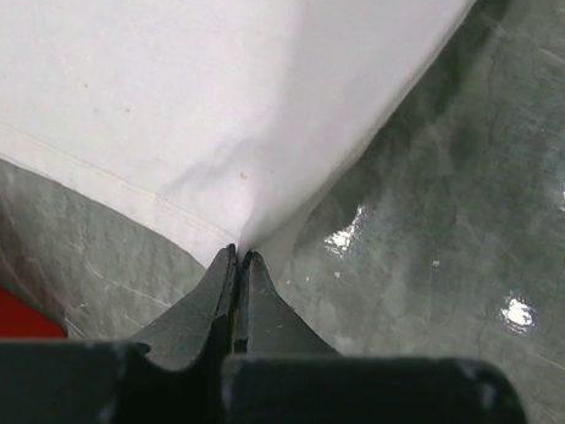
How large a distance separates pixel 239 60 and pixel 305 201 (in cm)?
7.3

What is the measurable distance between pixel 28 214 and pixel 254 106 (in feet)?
0.612

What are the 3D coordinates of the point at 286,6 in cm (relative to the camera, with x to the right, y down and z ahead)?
(0.1, -8.3, 19.2)

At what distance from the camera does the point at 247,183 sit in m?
0.222

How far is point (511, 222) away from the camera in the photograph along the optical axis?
7.17 inches

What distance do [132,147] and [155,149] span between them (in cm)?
1.5

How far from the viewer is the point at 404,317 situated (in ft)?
0.696

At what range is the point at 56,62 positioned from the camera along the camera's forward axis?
251 mm

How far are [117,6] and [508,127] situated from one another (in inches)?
7.11

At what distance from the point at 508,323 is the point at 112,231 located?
209mm

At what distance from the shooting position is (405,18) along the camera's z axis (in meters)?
0.174

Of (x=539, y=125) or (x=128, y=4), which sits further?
(x=128, y=4)

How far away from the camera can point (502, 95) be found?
0.560ft

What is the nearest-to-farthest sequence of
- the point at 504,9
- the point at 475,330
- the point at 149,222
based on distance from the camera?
the point at 504,9 < the point at 475,330 < the point at 149,222

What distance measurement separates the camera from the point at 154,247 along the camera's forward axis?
265 millimetres

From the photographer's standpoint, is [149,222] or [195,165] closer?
[195,165]

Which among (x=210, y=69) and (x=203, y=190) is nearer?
(x=210, y=69)

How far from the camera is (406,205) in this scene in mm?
197

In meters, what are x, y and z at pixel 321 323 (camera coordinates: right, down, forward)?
(0.019, 0.053, 0.232)

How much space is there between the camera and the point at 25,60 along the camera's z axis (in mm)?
262

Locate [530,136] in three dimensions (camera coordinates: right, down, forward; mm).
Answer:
(87, -27, 171)

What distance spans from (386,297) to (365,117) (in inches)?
3.15

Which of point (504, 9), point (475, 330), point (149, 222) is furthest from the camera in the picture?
point (149, 222)
